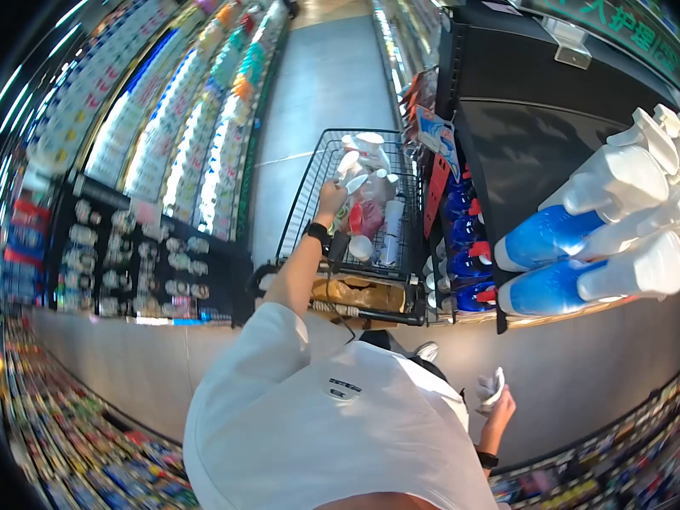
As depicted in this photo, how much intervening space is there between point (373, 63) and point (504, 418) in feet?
7.899

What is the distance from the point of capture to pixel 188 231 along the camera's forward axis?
129.5cm

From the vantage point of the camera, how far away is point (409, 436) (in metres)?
0.215

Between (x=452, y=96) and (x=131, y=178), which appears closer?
(x=452, y=96)

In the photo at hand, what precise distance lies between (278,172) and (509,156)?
5.962 ft

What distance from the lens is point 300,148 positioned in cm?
186.9

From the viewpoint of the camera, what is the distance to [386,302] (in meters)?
0.938

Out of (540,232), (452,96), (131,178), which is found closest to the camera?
(540,232)

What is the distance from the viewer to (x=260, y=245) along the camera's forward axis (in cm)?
176.6

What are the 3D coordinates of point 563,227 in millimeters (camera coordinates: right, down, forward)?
(199, -27, 170)

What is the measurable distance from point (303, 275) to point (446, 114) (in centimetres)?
42.3

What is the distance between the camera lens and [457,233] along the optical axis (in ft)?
1.924

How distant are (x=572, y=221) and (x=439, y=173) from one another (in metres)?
0.506

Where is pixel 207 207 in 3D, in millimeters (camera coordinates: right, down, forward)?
(-819, -294, 1444)

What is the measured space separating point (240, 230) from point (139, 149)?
3.014 feet

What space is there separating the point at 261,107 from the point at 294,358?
7.668 feet

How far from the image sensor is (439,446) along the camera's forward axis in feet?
0.685

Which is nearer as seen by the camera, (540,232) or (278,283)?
(540,232)

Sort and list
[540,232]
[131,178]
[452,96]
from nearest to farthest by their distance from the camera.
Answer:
[540,232] → [452,96] → [131,178]

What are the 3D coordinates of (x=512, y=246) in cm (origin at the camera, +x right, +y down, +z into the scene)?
(19.4, -1.1, 24.9)

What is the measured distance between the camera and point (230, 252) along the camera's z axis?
1609 mm

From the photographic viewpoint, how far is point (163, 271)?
984mm
